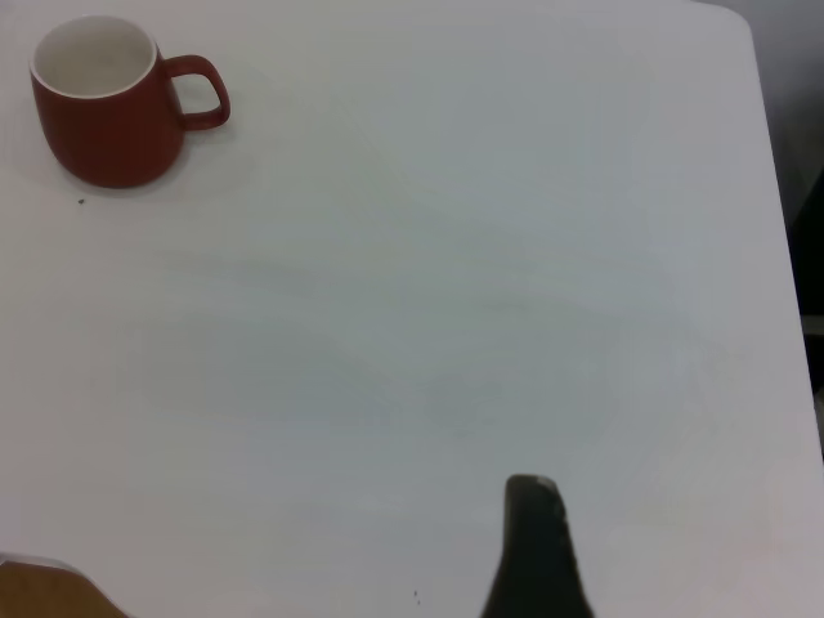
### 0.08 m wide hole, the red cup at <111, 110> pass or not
No.

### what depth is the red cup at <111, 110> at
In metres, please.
0.500

